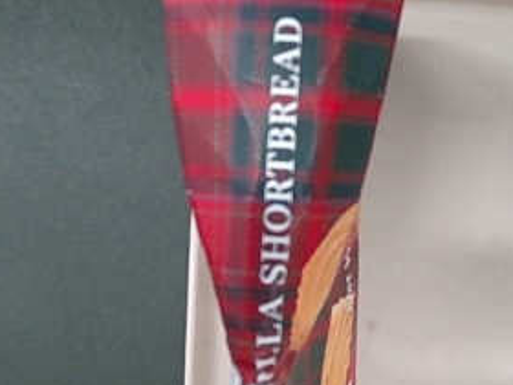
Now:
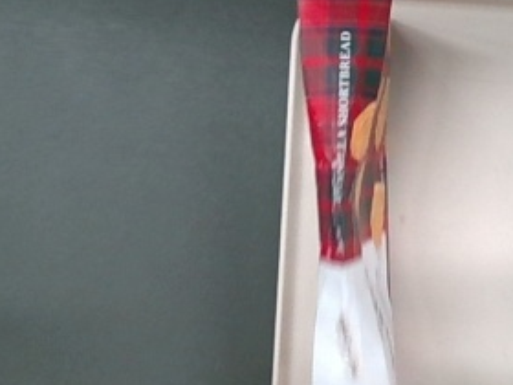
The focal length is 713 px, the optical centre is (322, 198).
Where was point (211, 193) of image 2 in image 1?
[82, 296]
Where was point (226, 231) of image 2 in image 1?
[105, 355]
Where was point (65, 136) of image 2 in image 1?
out of view
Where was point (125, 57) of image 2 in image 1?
out of view
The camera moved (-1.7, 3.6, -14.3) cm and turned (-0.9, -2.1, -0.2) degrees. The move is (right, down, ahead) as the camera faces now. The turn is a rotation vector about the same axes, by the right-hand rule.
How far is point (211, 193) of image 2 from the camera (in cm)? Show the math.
Same point in image 1: (82, 296)
Lens distortion: small
Without the rotation = (82, 296) rotated by (0.9, 2.1, 0.2) degrees = (111, 283)
Shift in x = 111 − 211 = -100 px
Pixels from centre = 111 − 322 = -211 px
Depth = (focal length × move right − pixels from centre × move ahead) / shift = (713 × (-1.7) − (-211) × (-14.3)) / (-100) = (-1212.1 − 3017.3) / (-100) = -4229.4 / (-100) = 42.3 cm
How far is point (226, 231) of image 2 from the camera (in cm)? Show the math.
Same point in image 1: (105, 355)
Lens distortion: small
Without the rotation = (105, 355) rotated by (0.9, 2.1, 0.2) degrees = (133, 341)
Shift in y = 341 − 231 = 110 px
Pixels from centre = 341 − 198 = 143 px
Depth = (focal length × move down − pixels from centre × move ahead) / shift = (713 × 3.6 − 143 × (-14.3)) / 110 = (2566.8 − (-2044.9)) / 110 = 4611.7 / 110 = 41.9 cm
